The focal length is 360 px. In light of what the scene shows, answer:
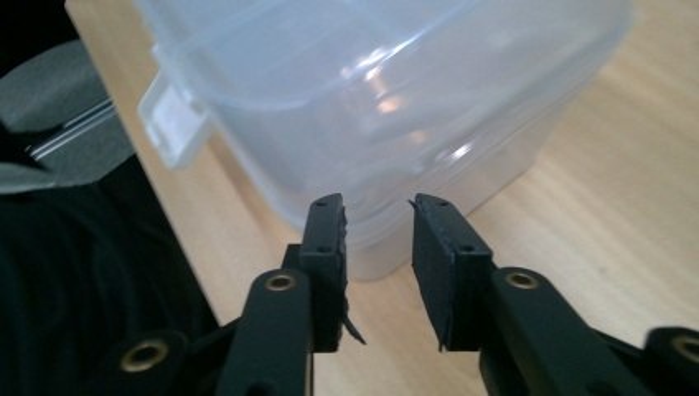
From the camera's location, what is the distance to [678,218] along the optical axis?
228 mm

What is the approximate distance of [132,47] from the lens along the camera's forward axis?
0.39 m

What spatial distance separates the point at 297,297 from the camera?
0.07m

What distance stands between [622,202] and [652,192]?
2.1 cm

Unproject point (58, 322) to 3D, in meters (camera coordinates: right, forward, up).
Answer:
(-0.199, 0.244, -0.085)

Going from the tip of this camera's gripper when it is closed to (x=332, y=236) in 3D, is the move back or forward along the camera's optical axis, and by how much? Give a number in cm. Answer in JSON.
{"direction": "back", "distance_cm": 2.9}

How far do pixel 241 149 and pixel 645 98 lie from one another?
294mm

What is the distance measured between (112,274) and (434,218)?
298mm

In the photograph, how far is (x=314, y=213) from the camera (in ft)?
0.32

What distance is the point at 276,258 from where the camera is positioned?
25.9 centimetres

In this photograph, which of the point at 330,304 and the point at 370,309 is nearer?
the point at 330,304

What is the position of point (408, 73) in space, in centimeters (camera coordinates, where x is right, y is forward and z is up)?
(4.9, 29.9, 10.4)

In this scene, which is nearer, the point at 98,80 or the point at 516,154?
the point at 516,154

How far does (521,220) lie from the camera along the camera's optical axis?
0.24 meters

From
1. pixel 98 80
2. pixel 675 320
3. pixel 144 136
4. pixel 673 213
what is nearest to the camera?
pixel 675 320

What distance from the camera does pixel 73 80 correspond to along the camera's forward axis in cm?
140.8

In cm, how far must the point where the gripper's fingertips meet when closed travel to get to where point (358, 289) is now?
13.9

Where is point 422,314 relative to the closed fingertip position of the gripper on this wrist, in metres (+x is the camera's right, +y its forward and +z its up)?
(0.038, 0.115, -0.067)

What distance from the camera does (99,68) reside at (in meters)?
0.39

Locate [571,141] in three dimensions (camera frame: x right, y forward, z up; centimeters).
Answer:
(16.3, 26.2, 4.2)

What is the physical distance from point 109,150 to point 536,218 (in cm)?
138.1

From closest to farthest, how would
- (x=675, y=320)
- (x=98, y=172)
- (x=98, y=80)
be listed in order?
(x=675, y=320) → (x=98, y=172) → (x=98, y=80)

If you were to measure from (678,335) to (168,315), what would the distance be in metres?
0.32

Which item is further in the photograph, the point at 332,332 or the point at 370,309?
the point at 370,309

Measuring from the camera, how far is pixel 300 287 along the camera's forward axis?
0.224 ft

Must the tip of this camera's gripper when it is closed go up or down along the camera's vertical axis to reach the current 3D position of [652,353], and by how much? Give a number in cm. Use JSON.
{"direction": "down", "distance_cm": 1.8}

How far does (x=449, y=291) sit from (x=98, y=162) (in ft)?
4.74
